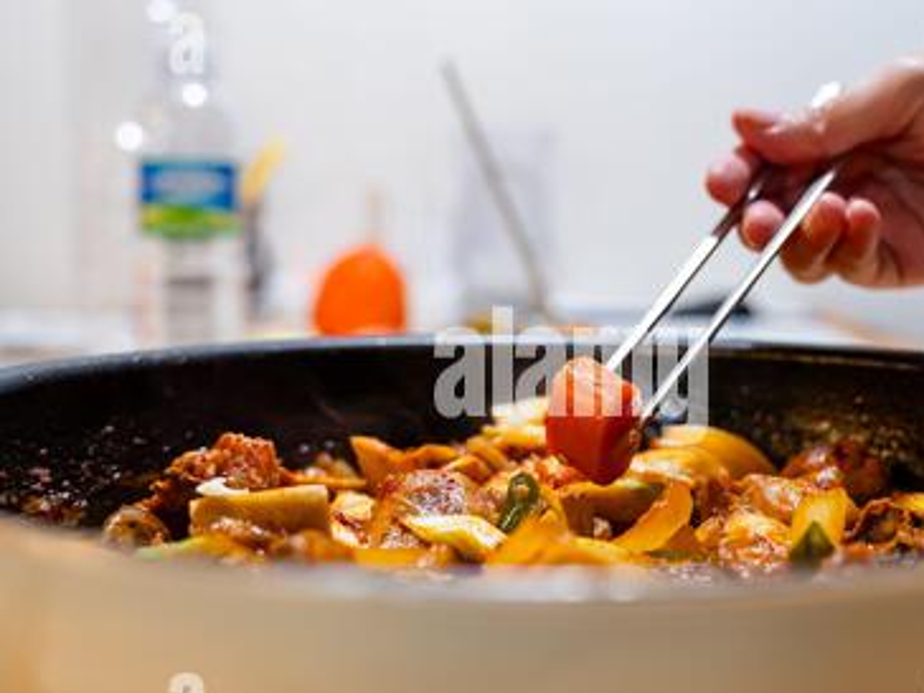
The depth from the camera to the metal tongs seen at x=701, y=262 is sixty centimetres.
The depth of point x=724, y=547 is fifty-one centimetres.
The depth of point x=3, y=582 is thirty-nine centimetres.
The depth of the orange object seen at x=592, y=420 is fifty-five centimetres.
